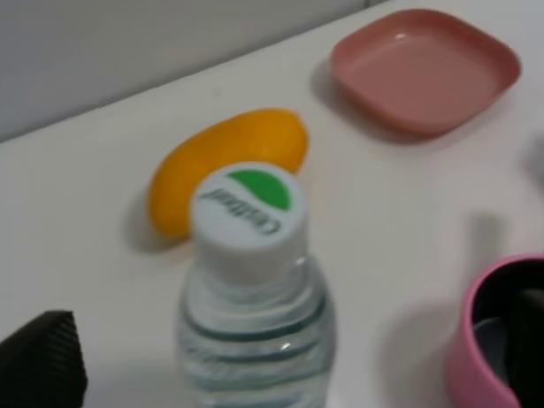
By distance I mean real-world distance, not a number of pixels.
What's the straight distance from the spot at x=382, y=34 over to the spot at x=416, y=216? approximately 216 millimeters
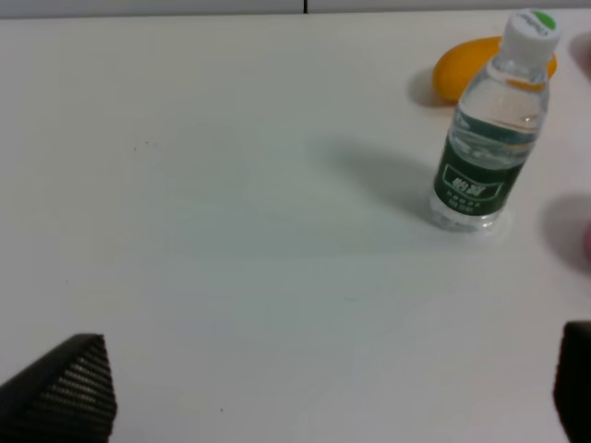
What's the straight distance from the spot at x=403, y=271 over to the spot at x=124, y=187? approximately 247 millimeters
